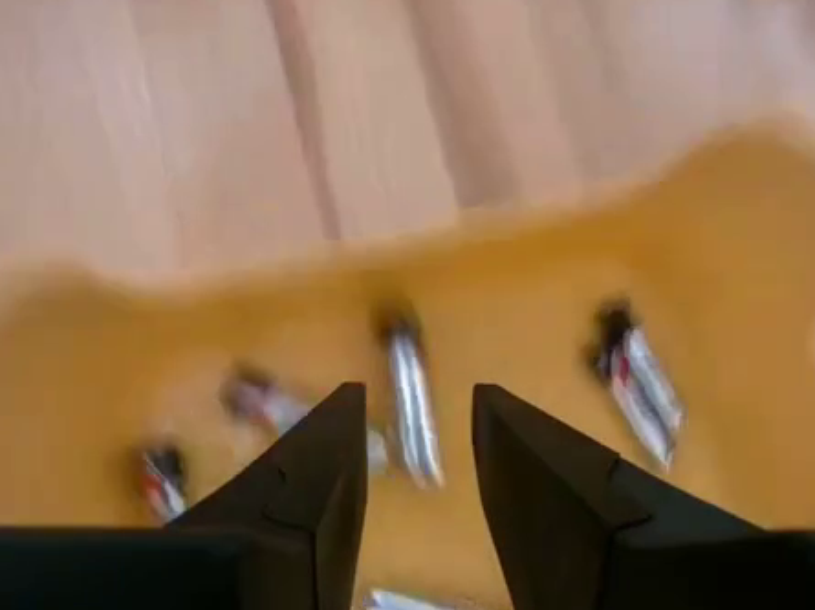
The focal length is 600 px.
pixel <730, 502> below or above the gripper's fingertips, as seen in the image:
below
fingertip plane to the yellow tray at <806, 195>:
0.108 m
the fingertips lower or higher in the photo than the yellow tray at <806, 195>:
lower
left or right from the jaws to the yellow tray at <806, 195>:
right
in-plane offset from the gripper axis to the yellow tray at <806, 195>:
right: 0.139 m, up: 0.024 m
